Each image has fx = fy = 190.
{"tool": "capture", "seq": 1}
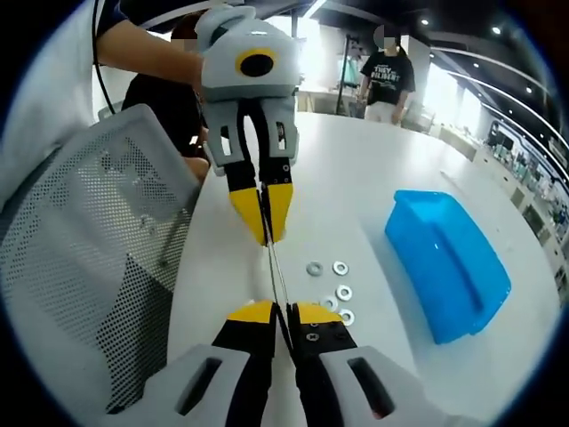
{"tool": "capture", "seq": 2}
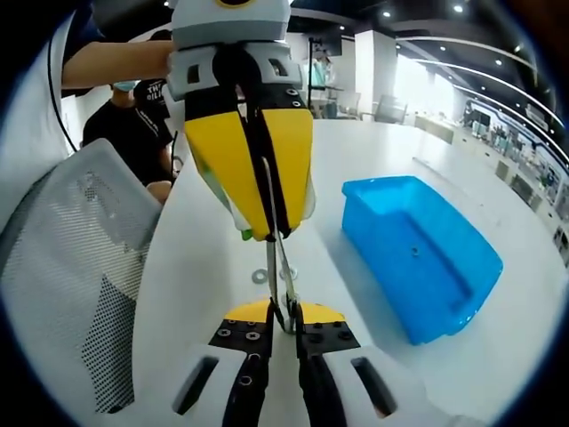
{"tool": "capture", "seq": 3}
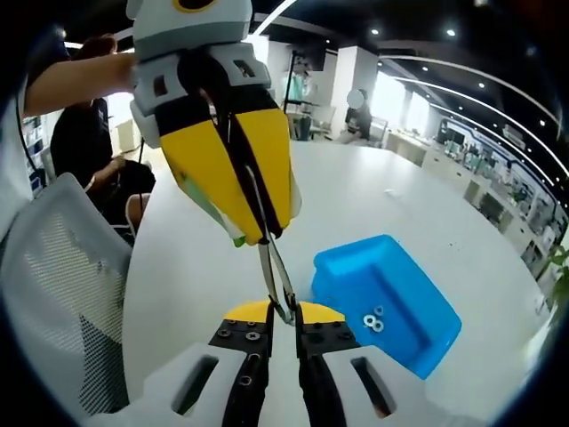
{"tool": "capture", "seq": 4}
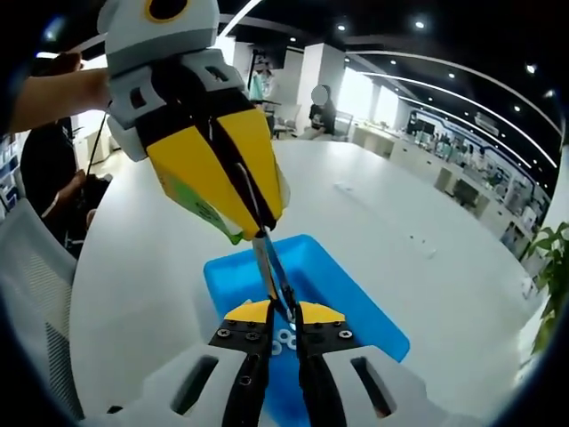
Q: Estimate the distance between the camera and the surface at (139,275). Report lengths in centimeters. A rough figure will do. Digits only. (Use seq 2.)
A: 17
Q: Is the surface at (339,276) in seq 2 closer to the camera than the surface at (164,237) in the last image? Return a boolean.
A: true
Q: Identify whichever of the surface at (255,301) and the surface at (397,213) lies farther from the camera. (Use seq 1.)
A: surface at (397,213)
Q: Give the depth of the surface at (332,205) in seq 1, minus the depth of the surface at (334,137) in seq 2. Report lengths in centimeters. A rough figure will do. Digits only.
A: -26
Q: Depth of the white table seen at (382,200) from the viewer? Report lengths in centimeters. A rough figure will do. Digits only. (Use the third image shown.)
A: 42
